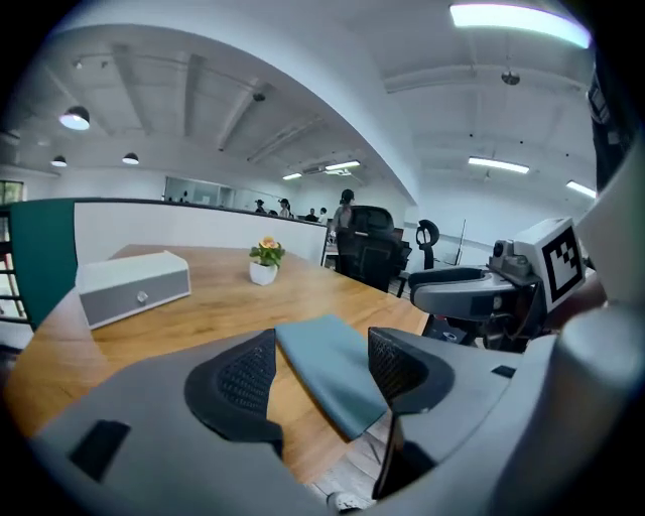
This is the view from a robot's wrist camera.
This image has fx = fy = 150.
Prompt: Which of pixel column 221, row 224 and pixel column 356, row 365 is the camera farther from?
Response: Looks like pixel column 221, row 224.

Prompt: Work out which of pixel column 392, row 125 and pixel column 411, row 268 is closer to the camera.
Response: Pixel column 392, row 125, it seems.

Prompt: Measured from the camera, is pixel column 314, row 381 farther than pixel column 229, row 261? Reply YES or NO.
Response: NO

Prompt: what depth is pixel column 409, row 190 at
Round it.
Response: Somewhere near 118 inches.

Prompt: Give the 3D distance separating pixel column 314, row 381 and pixel column 229, row 261. Round it.
Response: It's about 25 inches.

Prompt: Distance between pixel column 411, row 268 and pixel column 356, row 365 please
Round it.
Response: Somewhere around 169 inches.

